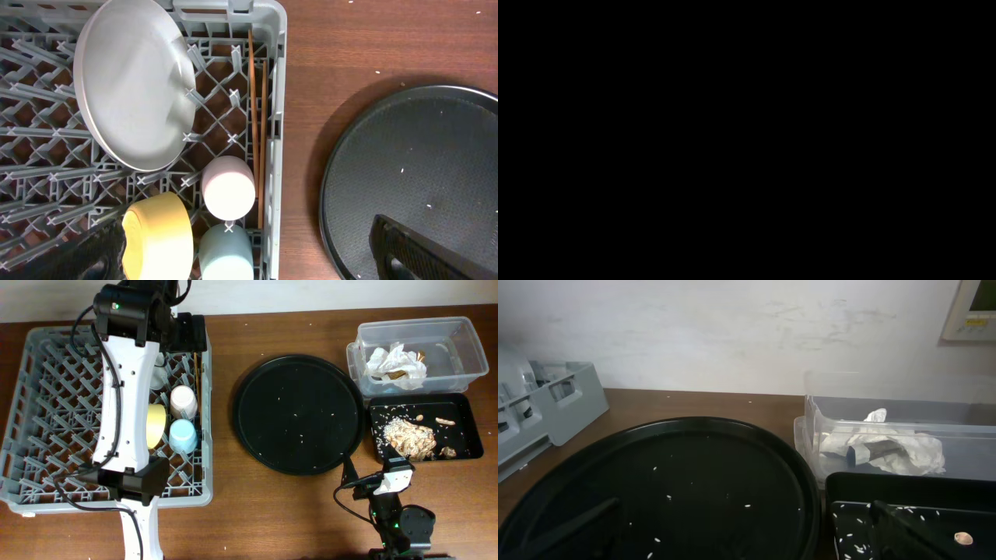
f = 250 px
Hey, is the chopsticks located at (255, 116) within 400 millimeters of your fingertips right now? Yes
